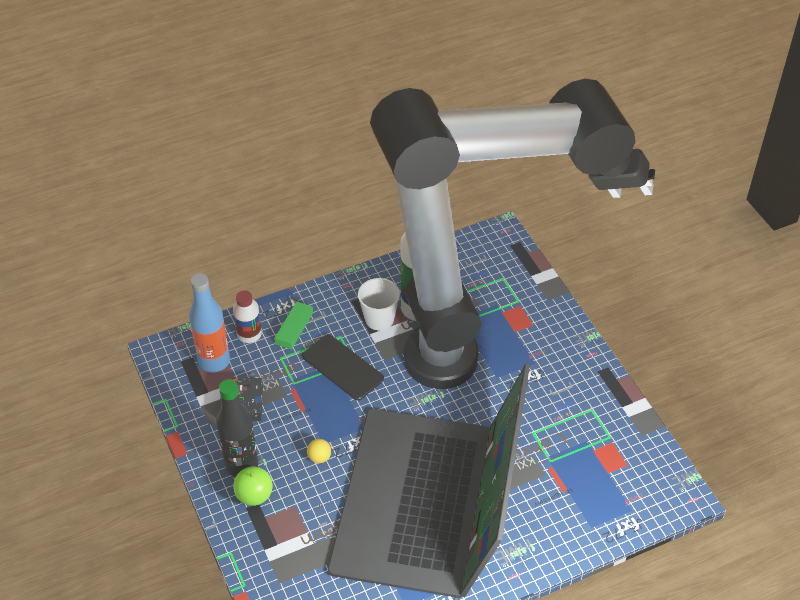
The vector from the block at (294, 325) to the bottle at (208, 327) has a length of 0.7 ft.
Pixel (242, 332) lies at roughly 8.2 ft from the camera.
The camera sees the block at (294, 325) at a depth of 8.2 ft.
